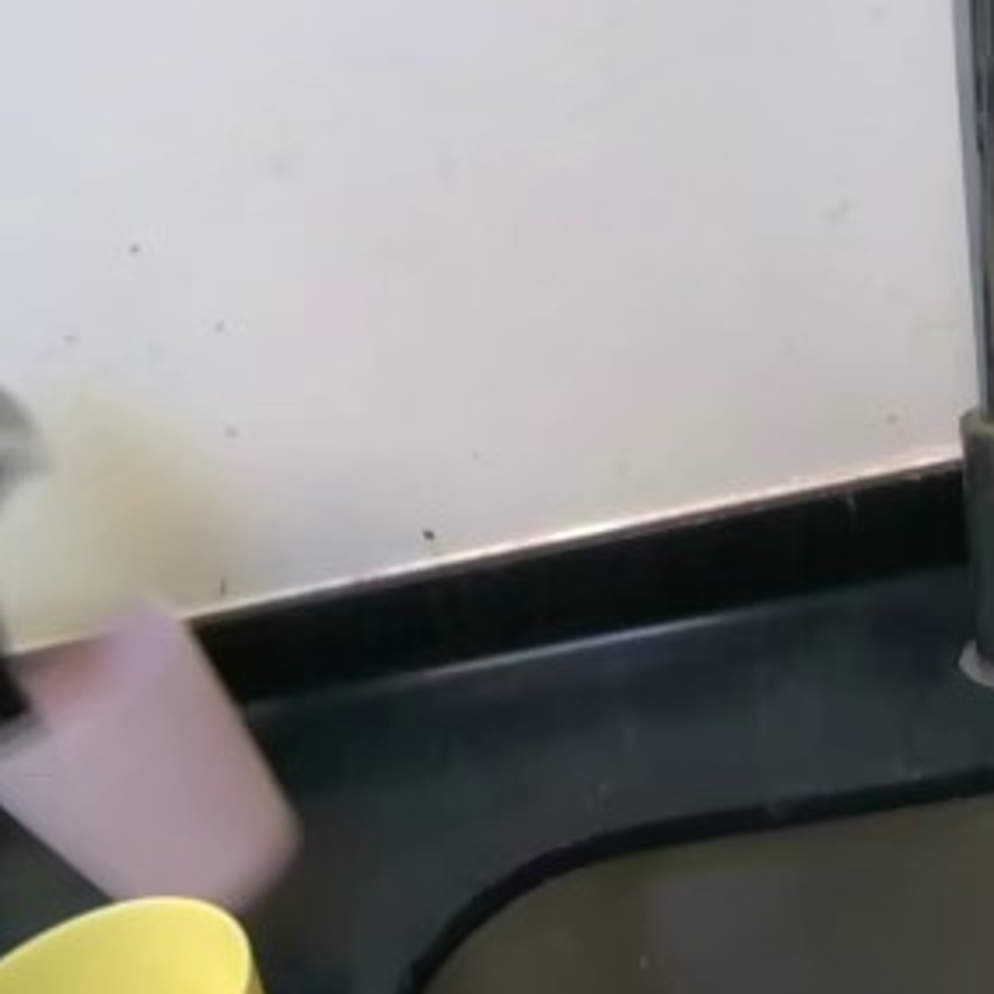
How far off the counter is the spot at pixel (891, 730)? 0.000 meters
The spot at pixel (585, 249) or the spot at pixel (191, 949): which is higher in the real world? The spot at pixel (585, 249)
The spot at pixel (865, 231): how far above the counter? 0.138 meters
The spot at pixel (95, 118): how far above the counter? 0.242 meters
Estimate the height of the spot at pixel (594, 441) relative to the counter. 0.080 meters
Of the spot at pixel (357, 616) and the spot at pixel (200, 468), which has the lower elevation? The spot at pixel (357, 616)
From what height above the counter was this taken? 0.234 meters
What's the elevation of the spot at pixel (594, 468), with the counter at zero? 0.069 meters
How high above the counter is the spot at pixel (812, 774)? 0.000 meters
